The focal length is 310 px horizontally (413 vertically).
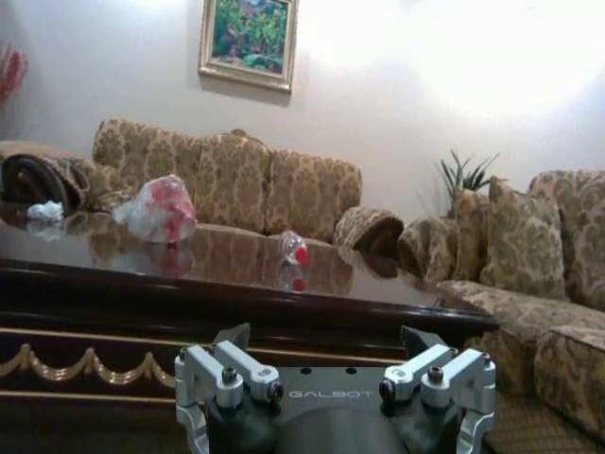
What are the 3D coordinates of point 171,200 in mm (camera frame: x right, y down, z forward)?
(-371, -61, 846)

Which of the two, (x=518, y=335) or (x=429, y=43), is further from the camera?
(x=429, y=43)

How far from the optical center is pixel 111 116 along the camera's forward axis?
249.8cm

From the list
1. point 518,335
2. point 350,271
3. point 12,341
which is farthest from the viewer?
point 518,335

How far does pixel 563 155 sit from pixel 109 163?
163.18 inches

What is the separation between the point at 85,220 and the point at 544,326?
5.172ft

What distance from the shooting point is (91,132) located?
2480mm

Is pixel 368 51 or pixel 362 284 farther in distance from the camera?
pixel 368 51

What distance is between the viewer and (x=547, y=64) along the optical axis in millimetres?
3043

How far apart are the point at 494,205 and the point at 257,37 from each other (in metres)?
2.094

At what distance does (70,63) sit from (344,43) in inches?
88.85

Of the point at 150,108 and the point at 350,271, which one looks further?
the point at 150,108

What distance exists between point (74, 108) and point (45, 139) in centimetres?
28.5

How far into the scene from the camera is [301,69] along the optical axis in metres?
2.707

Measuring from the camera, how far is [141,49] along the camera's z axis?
2.511 m

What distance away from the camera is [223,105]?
2.633 meters

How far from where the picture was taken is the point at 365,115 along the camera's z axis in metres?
2.809

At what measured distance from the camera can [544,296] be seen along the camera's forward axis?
4.719ft

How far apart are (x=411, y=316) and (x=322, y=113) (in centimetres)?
227.4

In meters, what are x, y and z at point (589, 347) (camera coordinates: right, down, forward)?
(0.795, 0.247, 0.862)

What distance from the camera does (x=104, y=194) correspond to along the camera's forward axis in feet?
6.061

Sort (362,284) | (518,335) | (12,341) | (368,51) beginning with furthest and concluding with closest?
1. (368,51)
2. (518,335)
3. (362,284)
4. (12,341)

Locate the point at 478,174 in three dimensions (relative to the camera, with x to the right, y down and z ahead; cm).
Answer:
(147.0, -35.8, 261.4)
